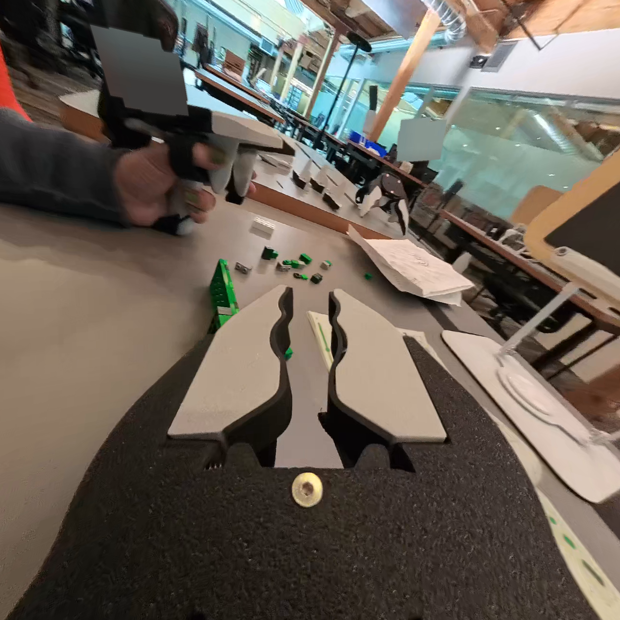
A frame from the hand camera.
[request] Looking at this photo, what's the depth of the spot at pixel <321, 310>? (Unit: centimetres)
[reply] Estimated at 30.0 cm.
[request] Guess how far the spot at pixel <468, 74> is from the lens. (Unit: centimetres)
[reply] I'd say 459.7 cm.
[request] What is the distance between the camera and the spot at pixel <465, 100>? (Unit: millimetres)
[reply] Depth: 4662 mm.
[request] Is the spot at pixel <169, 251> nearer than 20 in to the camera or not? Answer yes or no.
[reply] yes
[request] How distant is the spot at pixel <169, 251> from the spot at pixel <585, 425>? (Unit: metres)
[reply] It's about 0.588 m.
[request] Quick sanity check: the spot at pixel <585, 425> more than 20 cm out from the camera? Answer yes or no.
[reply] yes
